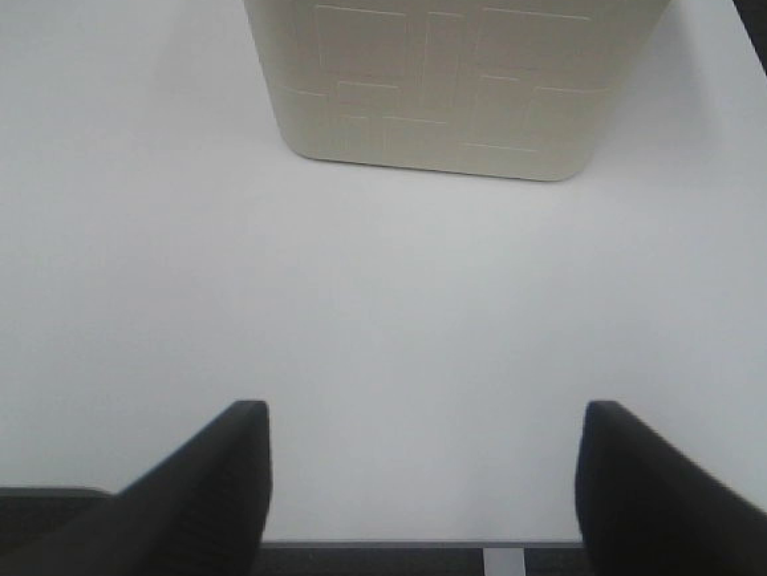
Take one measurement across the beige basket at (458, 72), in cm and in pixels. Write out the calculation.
Actual size ≈ 20.4 cm
Opposite edges: (266, 80), (621, 80)
Apparent size = 621 - 266 = 355 px
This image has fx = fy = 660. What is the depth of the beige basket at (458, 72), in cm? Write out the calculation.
Depth = focal length * actual size / apparent size = 660 * 20.4 / 355 = 37.9 cm
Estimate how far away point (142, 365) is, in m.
0.374
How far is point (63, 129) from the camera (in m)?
0.465
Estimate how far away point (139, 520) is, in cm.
7.7
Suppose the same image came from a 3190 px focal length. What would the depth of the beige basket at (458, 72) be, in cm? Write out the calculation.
Depth = focal length * actual size / apparent size = 3190 * 20.4 / 355 = 183.3 cm
